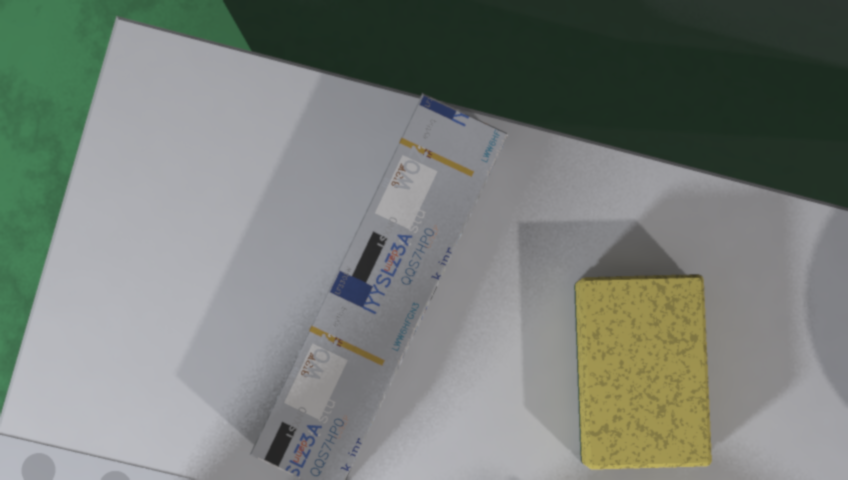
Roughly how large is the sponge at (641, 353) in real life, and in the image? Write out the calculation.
True size ≈ 9.2 cm
Opposite edges: (639, 276), (646, 467)
Apparent size = sqrt((646 - 639)^2 + (467 - 276)^2) = 191 px
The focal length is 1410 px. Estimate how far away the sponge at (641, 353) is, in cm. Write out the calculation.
Depth = focal length * true size / apparent size = 1410 * 9.2 / 191 = 67.9 cm
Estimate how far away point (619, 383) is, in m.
0.68
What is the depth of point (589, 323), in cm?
68.1
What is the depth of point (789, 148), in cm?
101.0
